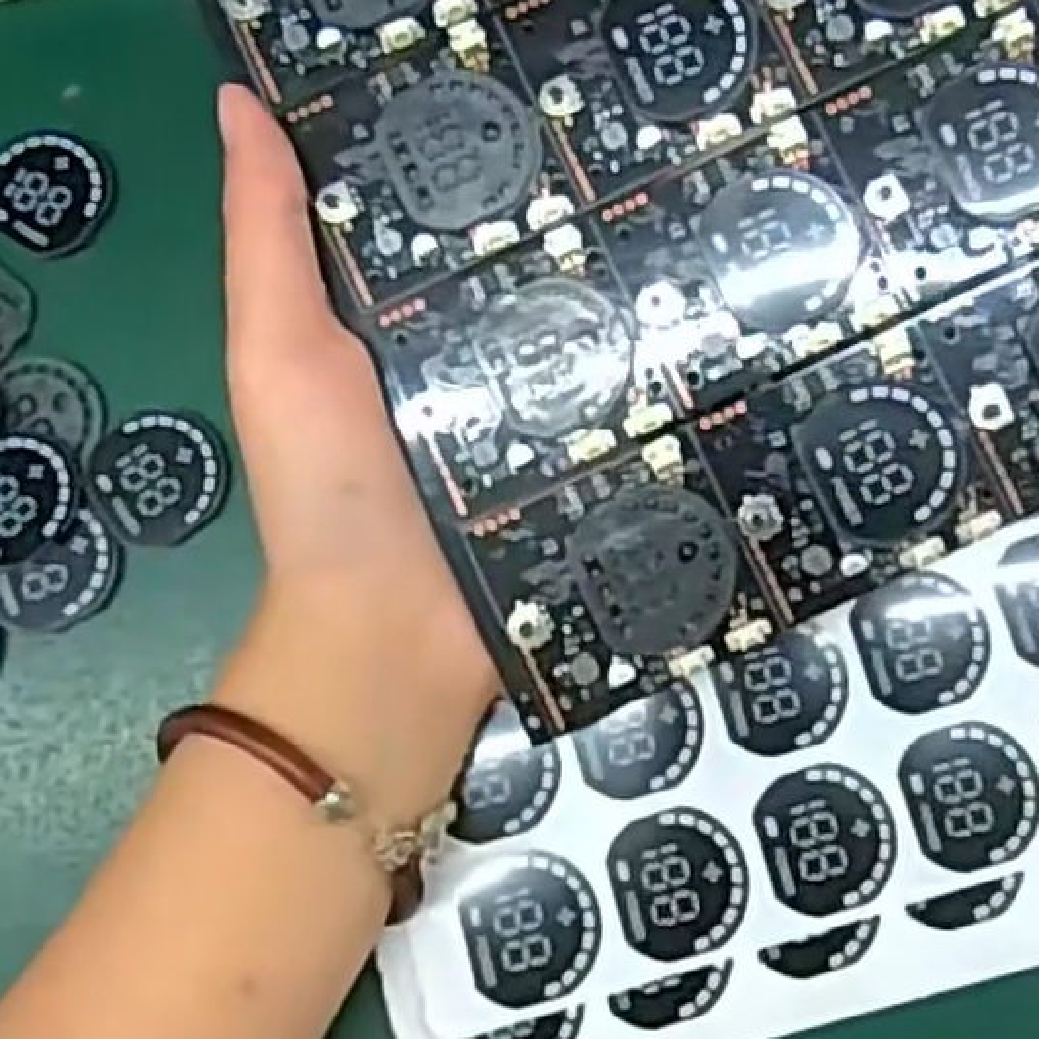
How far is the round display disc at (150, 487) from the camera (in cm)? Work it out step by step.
Edges: (87, 478), (232, 478)
Physical size ≈ 3.4 cm
Size in the image = 232 - 87 = 145 px
Focal length ≈ 1360 px
Distance from the camera = focal length · physical size / size in the image = 1360 · 3.4 / 145 = 31.9 cm
